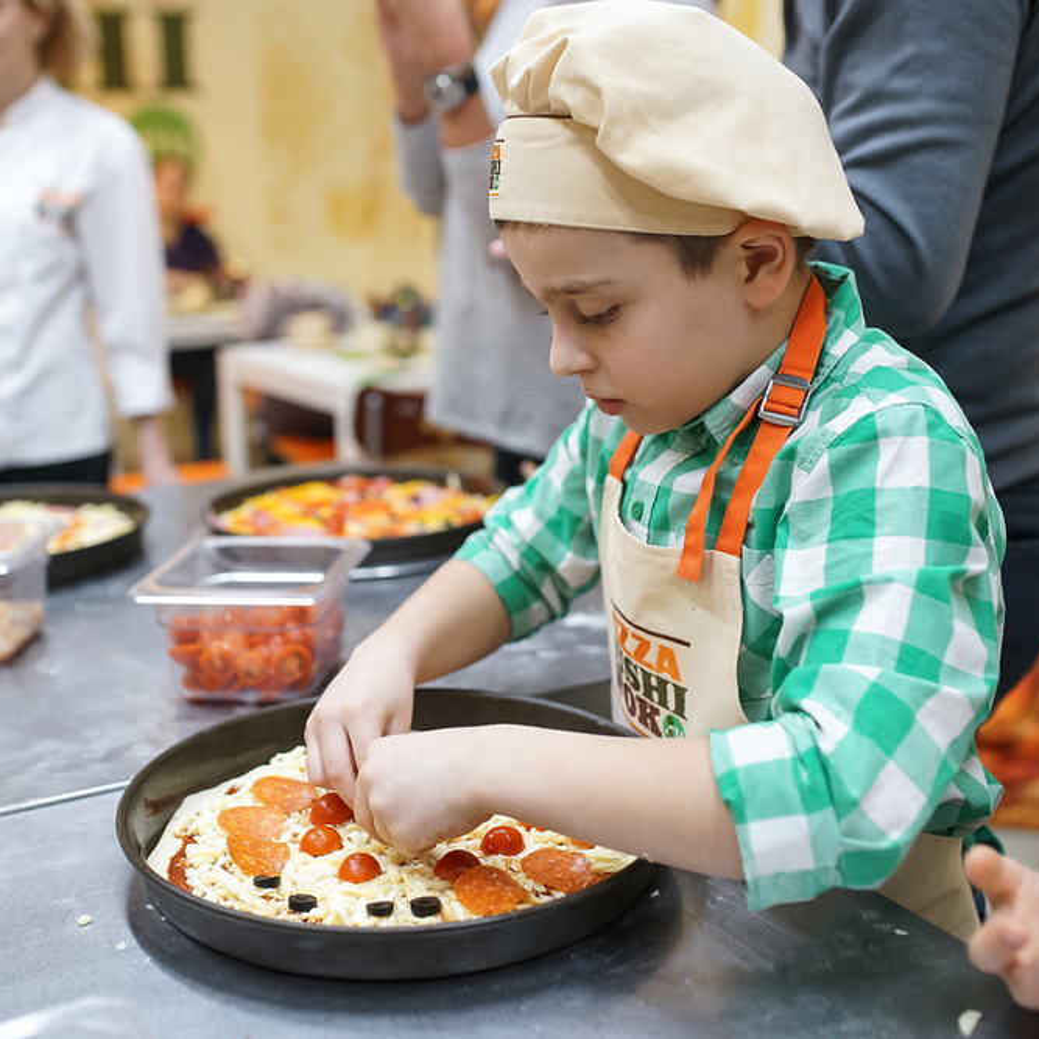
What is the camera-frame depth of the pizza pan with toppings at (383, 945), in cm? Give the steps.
Opposite edges: (155, 907), (656, 867)
Actual span across the line of sight ≈ 36.2 cm
Span in the image = √((656 - 155)² + (907 - 867)²) = 503 px
Focal length ≈ 1160 px
Distance from the camera = focal length × actual span / span in the image = 1160 × 36.2 / 503 = 83.5 cm
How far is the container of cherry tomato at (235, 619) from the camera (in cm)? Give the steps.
Opposite edges: (132, 594), (345, 594)
Actual span across the line of sight ≈ 25.1 cm
Span in the image = 345 - 132 = 213 px
Distance from the camera = focal length × actual span / span in the image = 1160 × 25.1 / 213 = 136.7 cm
